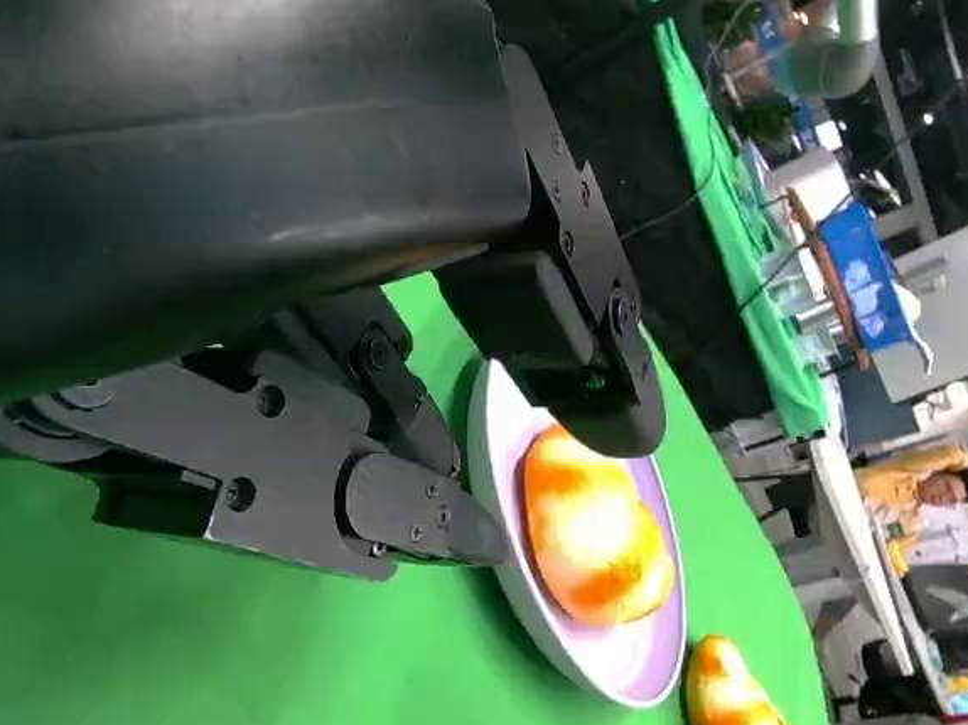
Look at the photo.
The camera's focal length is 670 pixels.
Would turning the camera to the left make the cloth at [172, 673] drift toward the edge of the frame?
No

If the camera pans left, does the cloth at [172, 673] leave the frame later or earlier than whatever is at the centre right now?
Later

